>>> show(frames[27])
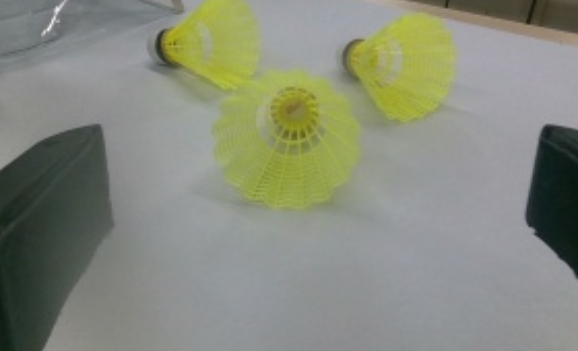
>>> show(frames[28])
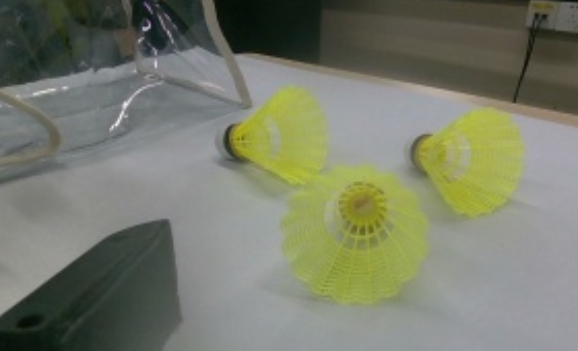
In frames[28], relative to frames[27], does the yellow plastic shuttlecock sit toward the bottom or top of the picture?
Bottom.
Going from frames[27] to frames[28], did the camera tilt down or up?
Up.
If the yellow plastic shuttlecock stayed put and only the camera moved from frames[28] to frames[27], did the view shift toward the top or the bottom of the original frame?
The bottom.
